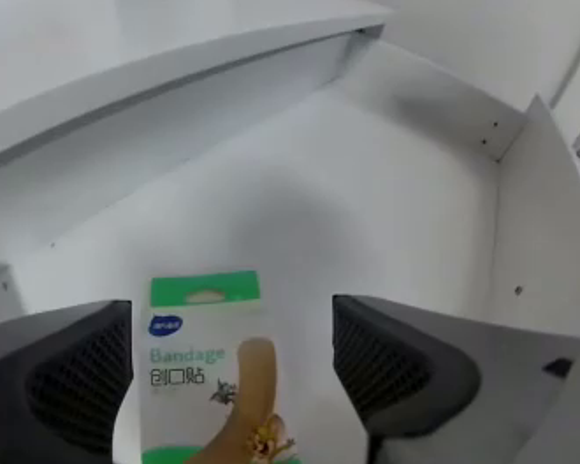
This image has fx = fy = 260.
Can you tell how much farther the camera is from the spot at (252, 319) than from the spot at (389, 354)?
approximately 0.099 m

Do you have the open drawer in sight? True or false?
true

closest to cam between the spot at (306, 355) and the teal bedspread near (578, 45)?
not in this picture

From where this photo was taken, how far away is the spot at (454, 264)?
approximately 0.229 m

